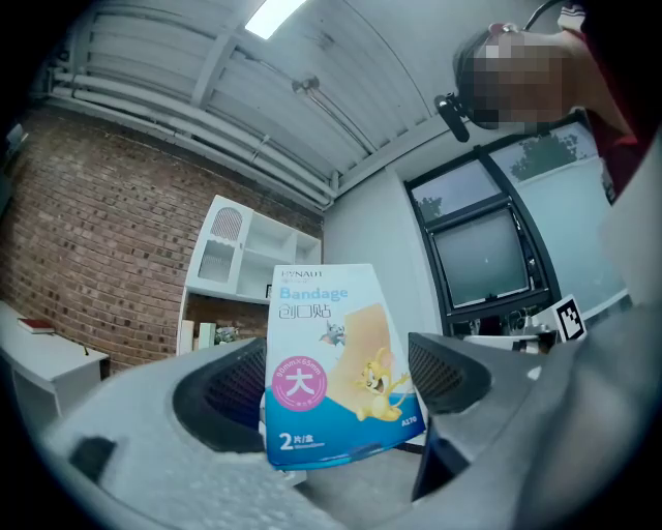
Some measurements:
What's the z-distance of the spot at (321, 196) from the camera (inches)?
69.3 in
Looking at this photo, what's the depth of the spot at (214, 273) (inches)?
31.4 in
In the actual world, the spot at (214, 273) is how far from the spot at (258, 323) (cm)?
57.9 cm
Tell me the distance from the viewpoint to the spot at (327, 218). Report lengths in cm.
212.0 cm
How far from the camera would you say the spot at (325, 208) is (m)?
1.957 m
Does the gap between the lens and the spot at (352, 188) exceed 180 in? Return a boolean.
false
